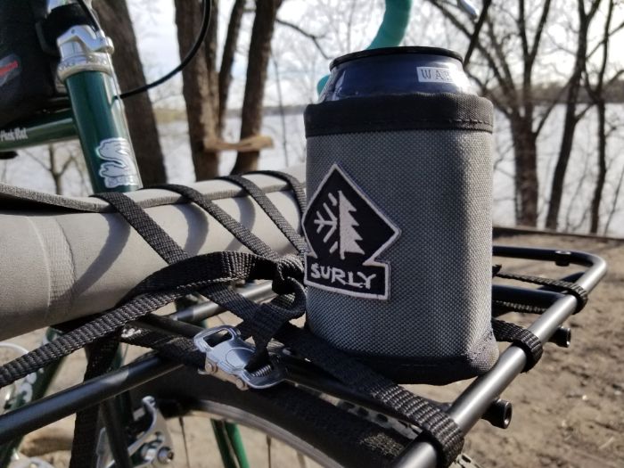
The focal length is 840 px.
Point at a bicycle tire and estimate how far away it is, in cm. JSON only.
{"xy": [284, 420], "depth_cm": 42.8}
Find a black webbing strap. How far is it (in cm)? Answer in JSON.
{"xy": [303, 340], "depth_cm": 33.1}
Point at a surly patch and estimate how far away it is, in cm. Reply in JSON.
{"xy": [347, 239], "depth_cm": 31.5}
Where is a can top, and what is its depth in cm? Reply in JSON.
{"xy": [396, 73], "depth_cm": 31.4}
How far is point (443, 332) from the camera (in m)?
0.319
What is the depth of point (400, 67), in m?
0.315
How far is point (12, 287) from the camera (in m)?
0.362
